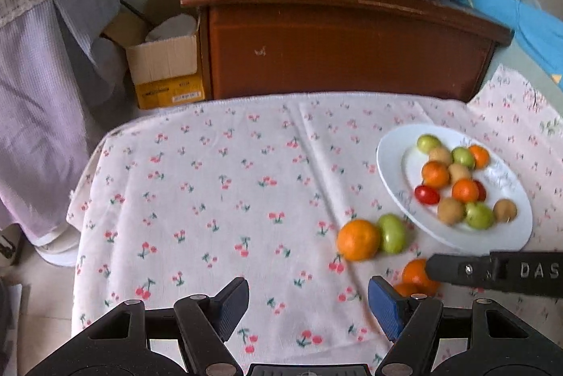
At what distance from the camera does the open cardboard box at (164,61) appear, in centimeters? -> Looks like 41.2 centimeters.
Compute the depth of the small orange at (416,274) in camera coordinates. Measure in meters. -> 0.215 meters from the camera.
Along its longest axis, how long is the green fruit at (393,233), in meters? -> 0.035 meters.
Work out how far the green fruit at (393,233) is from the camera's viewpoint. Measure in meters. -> Looks like 0.241 meters.
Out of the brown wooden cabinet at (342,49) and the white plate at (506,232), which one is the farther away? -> The brown wooden cabinet is further.
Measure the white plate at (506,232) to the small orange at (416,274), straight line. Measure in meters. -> ~0.144 meters
